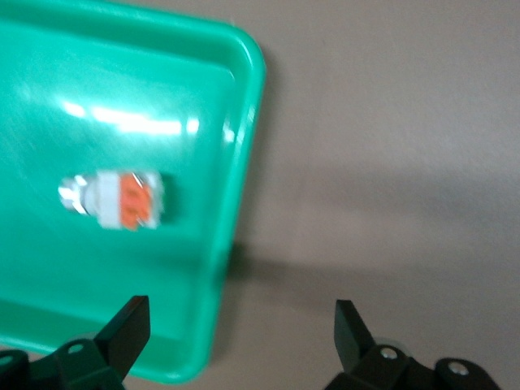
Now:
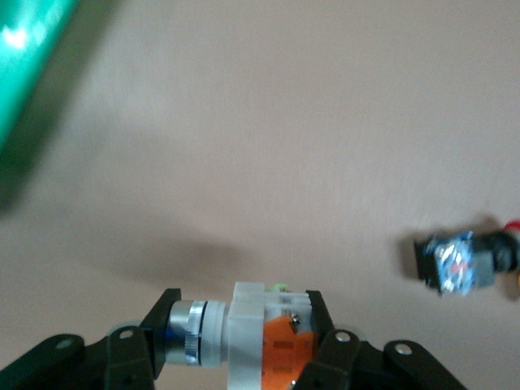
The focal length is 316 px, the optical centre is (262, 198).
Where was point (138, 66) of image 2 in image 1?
[296, 223]
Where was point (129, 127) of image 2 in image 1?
[303, 274]
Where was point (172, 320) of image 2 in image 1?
moved
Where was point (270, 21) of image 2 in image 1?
[402, 147]
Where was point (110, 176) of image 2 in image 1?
[298, 317]
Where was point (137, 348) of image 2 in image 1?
on the gripper
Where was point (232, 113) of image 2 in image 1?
[389, 237]
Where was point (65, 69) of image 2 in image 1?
[238, 244]
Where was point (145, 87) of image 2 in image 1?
[307, 238]
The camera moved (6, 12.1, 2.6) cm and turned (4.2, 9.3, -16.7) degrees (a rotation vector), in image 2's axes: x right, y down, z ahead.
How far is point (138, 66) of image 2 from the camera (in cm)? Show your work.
Same point in image 1: (296, 223)
Lens distortion: small
Corrected for the turn = (296, 223) rotated by (-4.2, -9.3, 16.7) degrees = (233, 247)
Disparity in y = 247 - 66 = 181 px
Pixels from centre = 247 - 198 = 49 px
Depth = (focal length * move down - pixels from centre * move ahead) / disparity = (316 * 12.1 - 49 * 2.6) / 181 = (3823.6 - 127.4) / 181 = 3696.2 / 181 = 20.4 cm
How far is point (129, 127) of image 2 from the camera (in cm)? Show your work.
Same point in image 1: (303, 274)
Lens distortion: small
Corrected for the turn = (303, 274) rotated by (-4.2, -9.3, 16.7) degrees = (225, 300)
Disparity in y = 300 - 127 = 173 px
Pixels from centre = 300 - 198 = 102 px
Depth = (focal length * move down - pixels from centre * move ahead) / disparity = (316 * 12.1 - 102 * 2.6) / 173 = (3823.6 - 265.2) / 173 = 3558.4 / 173 = 20.6 cm
